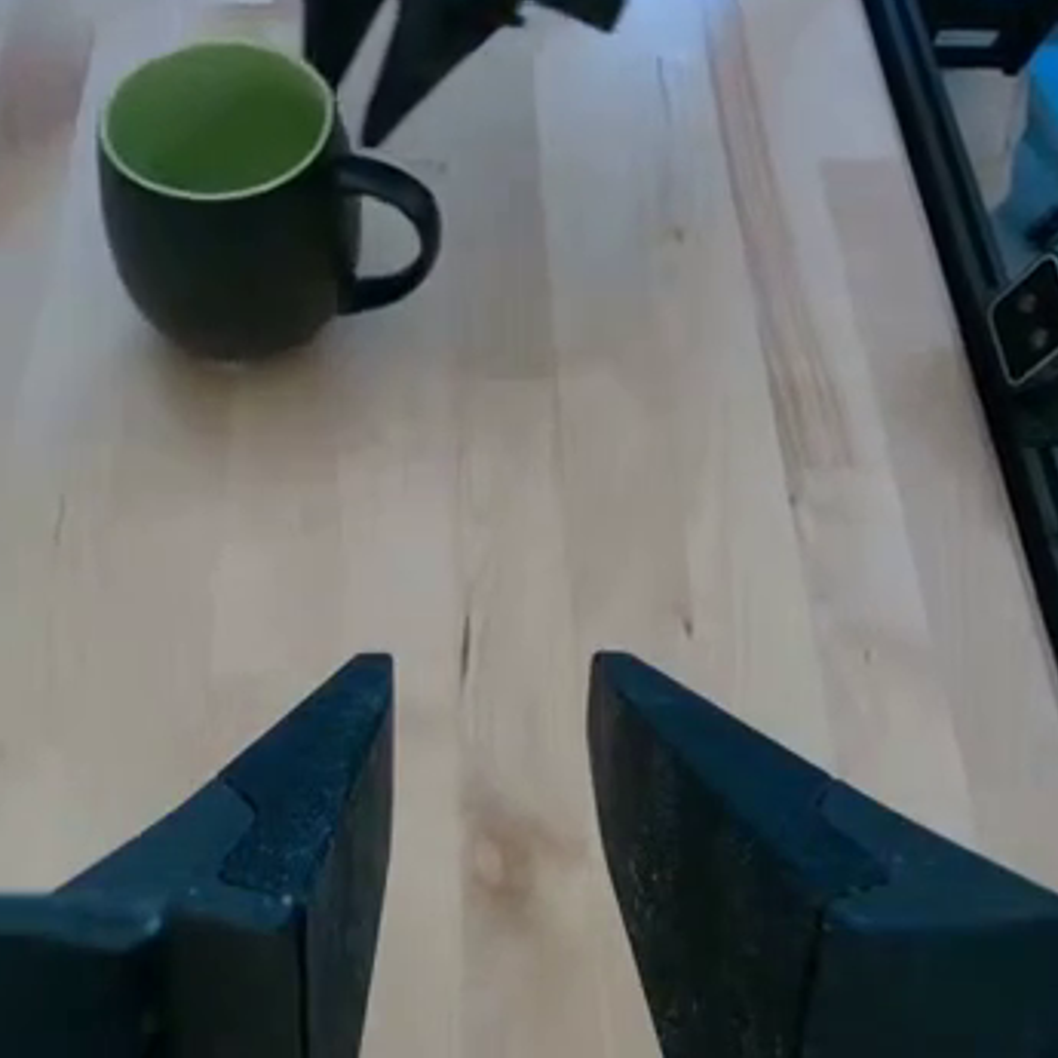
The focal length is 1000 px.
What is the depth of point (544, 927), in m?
0.336
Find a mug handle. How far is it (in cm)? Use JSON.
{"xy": [369, 179], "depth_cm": 37.2}
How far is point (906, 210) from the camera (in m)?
0.483
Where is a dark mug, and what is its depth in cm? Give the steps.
Position in the image: (219, 246)
Opposite edges: (190, 46), (318, 329)
Span in pixels = sqrt((318 - 190)^2 + (329 - 46)^2) = 311 px
Actual span: about 11.5 cm
Distance from the camera = focal length * actual span / span in pixels = 1000 * 11.5 / 311 = 37.0 cm
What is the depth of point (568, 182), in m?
0.486
